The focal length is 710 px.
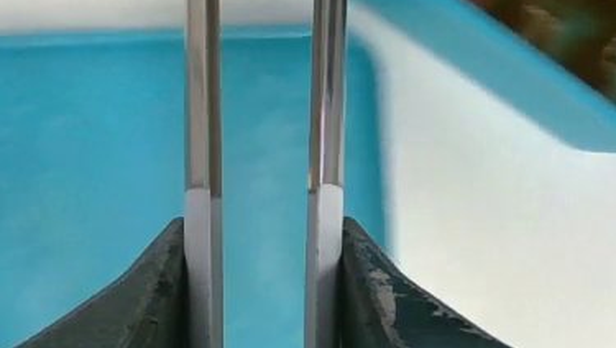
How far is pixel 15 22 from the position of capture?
10.81 inches

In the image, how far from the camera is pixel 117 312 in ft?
0.31

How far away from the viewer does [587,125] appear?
303 millimetres

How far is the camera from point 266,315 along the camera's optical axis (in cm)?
30.7

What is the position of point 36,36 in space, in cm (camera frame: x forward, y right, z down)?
(27.4, -10.8, -5.4)

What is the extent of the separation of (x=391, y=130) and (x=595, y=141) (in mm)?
91

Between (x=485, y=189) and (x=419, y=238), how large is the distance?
0.04 metres

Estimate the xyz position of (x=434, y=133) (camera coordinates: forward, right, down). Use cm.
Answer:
(32.5, 5.7, -1.9)

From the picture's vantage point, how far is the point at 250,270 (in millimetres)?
304

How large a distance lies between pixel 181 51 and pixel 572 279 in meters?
0.21

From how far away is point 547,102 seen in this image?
302 millimetres

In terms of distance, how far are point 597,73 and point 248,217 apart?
162 millimetres

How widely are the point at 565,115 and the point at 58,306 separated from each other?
22.5 centimetres

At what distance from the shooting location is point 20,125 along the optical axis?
0.904 ft

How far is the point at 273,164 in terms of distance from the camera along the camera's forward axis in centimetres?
30.4

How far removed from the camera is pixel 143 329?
88mm

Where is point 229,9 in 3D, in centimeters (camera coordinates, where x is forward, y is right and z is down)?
(29.6, -3.4, -7.0)

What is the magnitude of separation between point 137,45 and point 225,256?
0.313 ft
